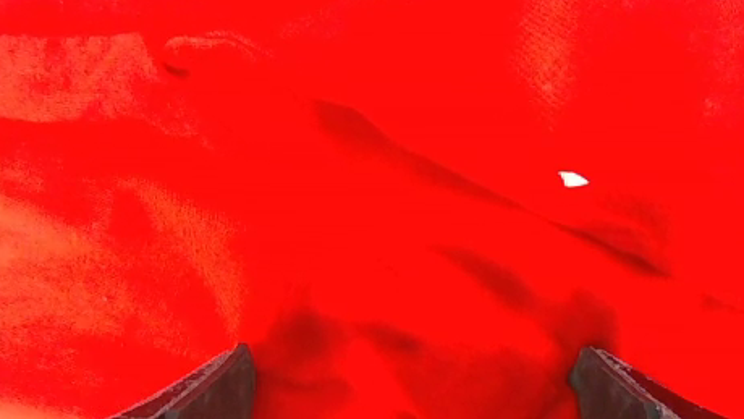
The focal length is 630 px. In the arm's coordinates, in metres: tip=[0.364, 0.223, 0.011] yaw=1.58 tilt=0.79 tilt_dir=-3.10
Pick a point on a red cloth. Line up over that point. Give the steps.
Red cloth: at (280, 122)
Spot straight below the gripper: (414, 366)
Gap right in the image ≈ -0.029 m
Gap up in the image ≈ 0.056 m
Image right, in the arm's axes = (cos(yaw), sin(yaw)) = (cos(1.58), sin(1.58)) = (-0.009, 1.000)
Image up, in the arm's axes = (-sin(yaw), cos(yaw)) = (-1.000, -0.009)
Move = gap right × image right + gap up × image up = -0.029 × (-0.009, 1.000) + 0.056 × (-1.000, -0.009) = (-0.056, -0.030) m
Goal = tip + move = (0.364, 0.223) + (-0.056, -0.030) = (0.308, 0.193) m
Length of the move = √((-0.056)² + (-0.030)²) = 0.064 m
Lined up already (within 0.02 m)? 0.064 ≥ 0.02, so no
